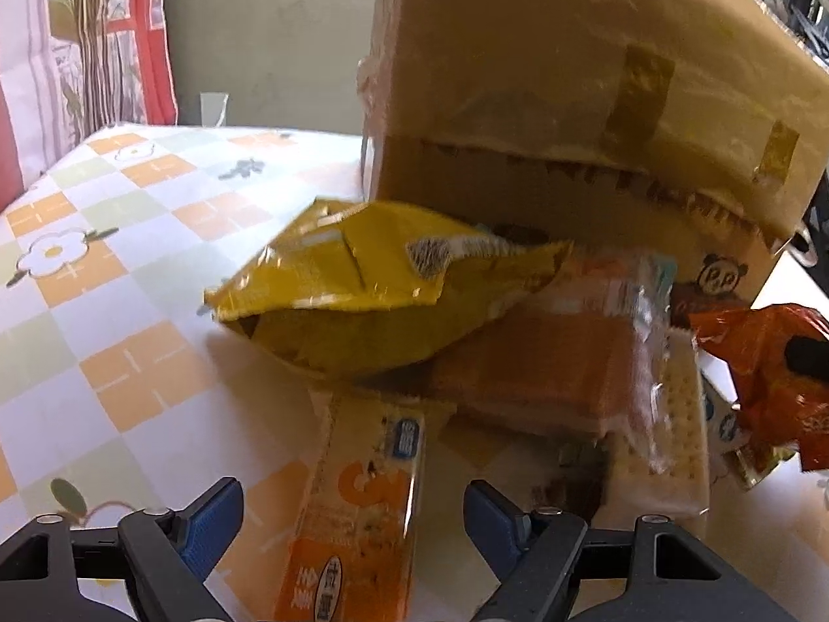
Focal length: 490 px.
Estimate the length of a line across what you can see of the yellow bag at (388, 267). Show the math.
Real span ~ 6.3 cm
Endpoints: (362, 375), (404, 204)
Apparent span = sqrt((404 - 362)**2 + (375 - 204)**2) = 176 px
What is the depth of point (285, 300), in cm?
14.6
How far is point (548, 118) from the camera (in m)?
0.194
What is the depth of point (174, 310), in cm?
25.4
